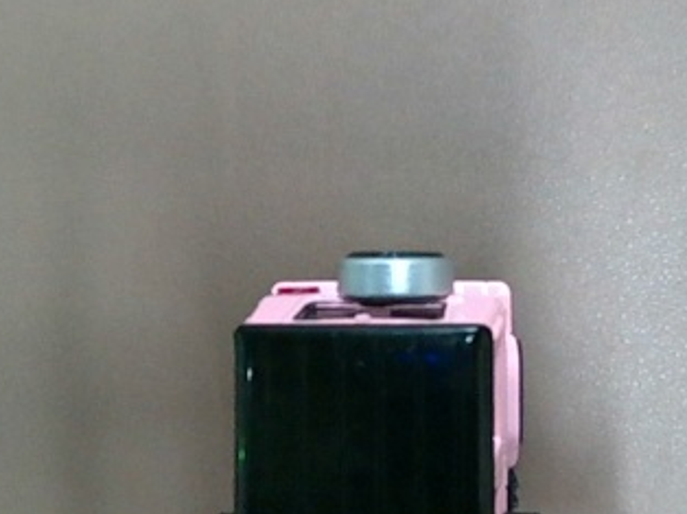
The surface at <596, 401> and the jeep located at <368, 493> are 6.7 centimetres apart.
The surface at <438, 456> and the surface at <664, 257> are 7.5 centimetres apart.
The surface at <95, 38> and the surface at <219, 372> are 7.7 centimetres apart.
The surface at <583, 274> and the surface at <434, 42> are 5.8 centimetres apart.
Behind the jeep located at <368, 493>, at a greater camera distance, sits the surface at <434, 42>, by 5.1 centimetres.
The estimated depth of the surface at <596, 401> from the camera is 17.2 centimetres.
From the lens, the surface at <219, 372> is about 18.5 centimetres away.
In this image, the depth of the surface at <583, 274> is roughly 17.2 centimetres.
